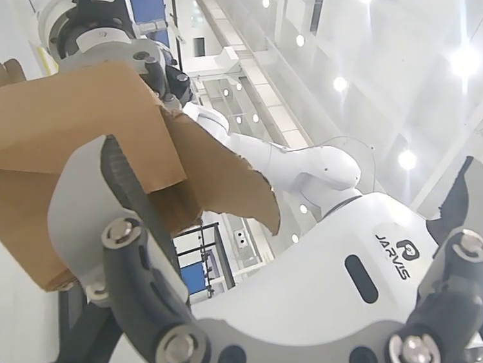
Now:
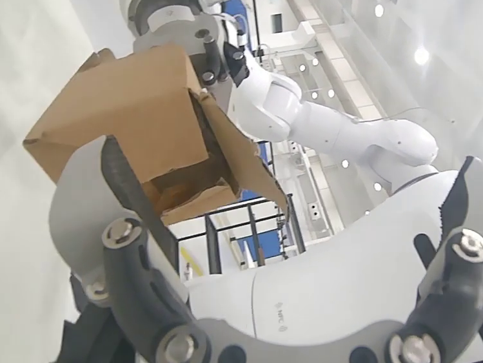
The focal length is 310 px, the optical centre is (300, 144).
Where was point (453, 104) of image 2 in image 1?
[370, 128]
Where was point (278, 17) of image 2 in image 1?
[200, 40]
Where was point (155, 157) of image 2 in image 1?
hidden
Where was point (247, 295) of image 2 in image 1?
hidden
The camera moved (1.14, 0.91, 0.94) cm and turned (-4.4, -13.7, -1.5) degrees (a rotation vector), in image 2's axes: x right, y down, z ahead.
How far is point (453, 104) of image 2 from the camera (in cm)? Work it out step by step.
Match in image 1: (370, 128)
Lens distortion: small
With the camera's turn undone = (370, 128) rotated by (4.4, 13.7, 1.5) degrees = (456, 104)
Disparity in x = 456 − 453 = 3 px, too small to triangulate
Depth by eye ≈ 510.5 cm
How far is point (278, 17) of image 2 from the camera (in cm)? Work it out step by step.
Match in image 1: (200, 40)
Lens distortion: small
With the camera's turn undone = (200, 40) rotated by (4.4, 13.7, 1.5) degrees = (279, 17)
Disparity in x = 279 − 278 = 1 px, too small to triangulate
Depth by eye ≈ 713.3 cm
